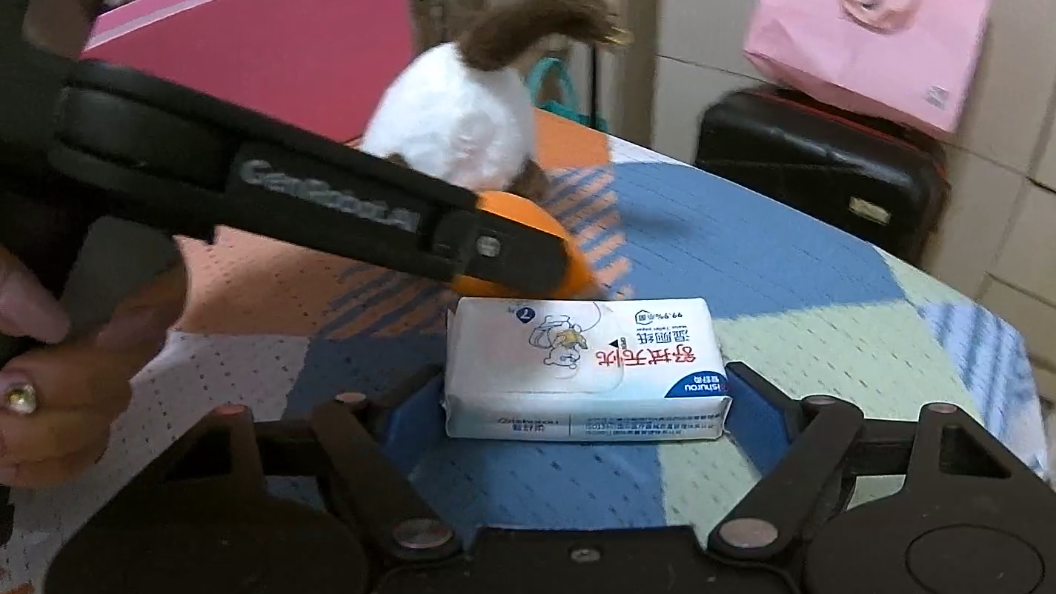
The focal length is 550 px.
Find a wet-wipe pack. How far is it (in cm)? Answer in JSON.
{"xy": [528, 369], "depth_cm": 13.4}
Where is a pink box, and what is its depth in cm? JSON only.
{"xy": [302, 38], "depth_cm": 25.8}
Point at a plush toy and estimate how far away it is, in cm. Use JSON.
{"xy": [454, 118], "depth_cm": 18.2}
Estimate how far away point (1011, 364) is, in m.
0.18
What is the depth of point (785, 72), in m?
0.71
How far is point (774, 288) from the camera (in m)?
0.21
